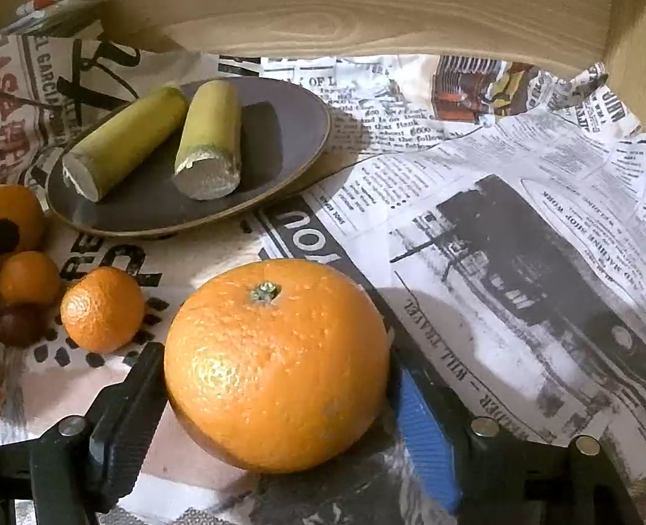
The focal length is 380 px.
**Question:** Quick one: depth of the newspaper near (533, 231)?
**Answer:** 0.181 meters

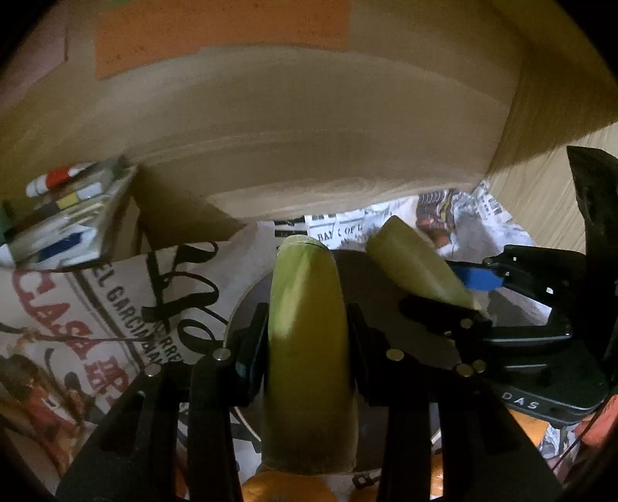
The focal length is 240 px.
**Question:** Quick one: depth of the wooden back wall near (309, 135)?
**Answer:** 0.198 meters

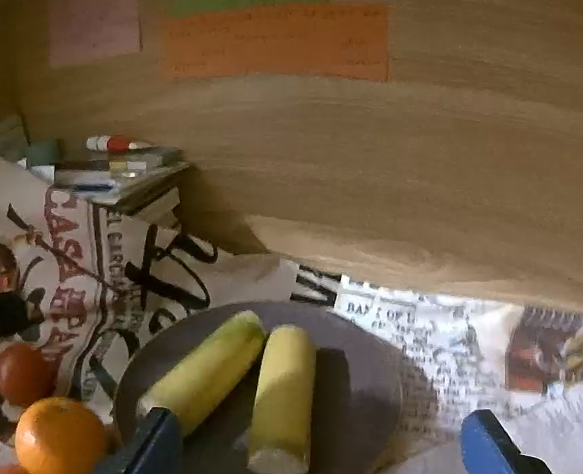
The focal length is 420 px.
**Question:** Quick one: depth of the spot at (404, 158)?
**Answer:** 0.318 meters

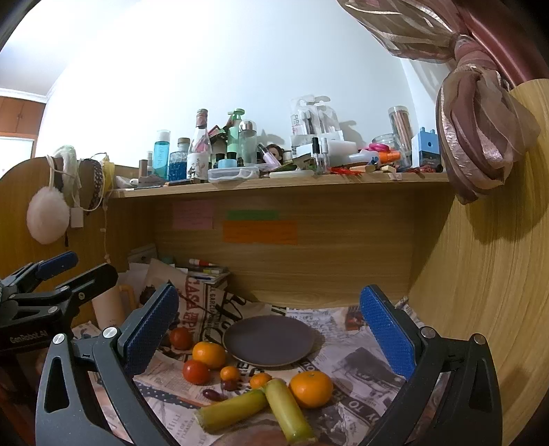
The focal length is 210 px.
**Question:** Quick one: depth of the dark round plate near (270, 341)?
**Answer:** 0.409 meters

